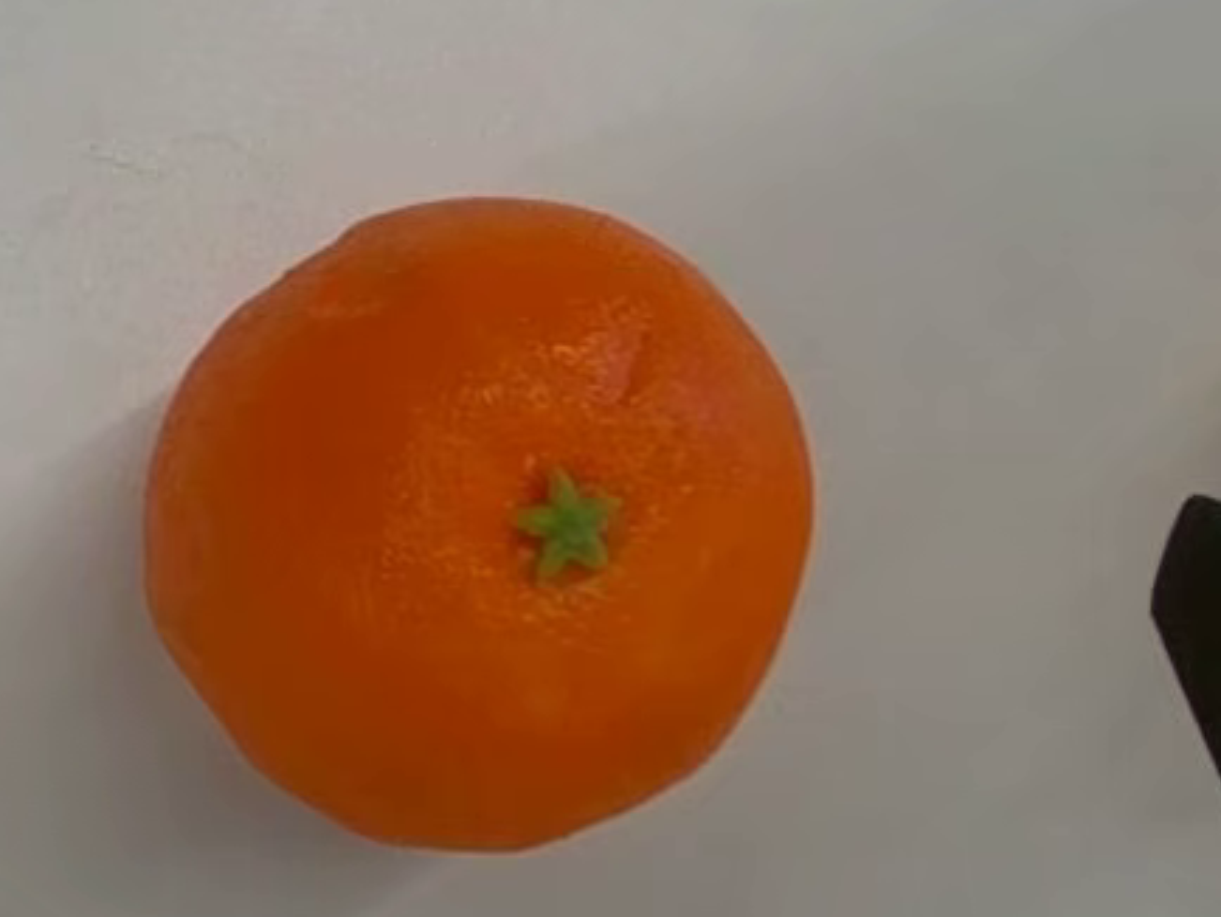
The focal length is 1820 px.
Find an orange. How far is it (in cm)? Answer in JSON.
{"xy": [482, 524], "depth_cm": 18.3}
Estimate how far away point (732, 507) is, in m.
0.191
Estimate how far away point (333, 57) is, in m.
0.249
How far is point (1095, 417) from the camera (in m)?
0.274
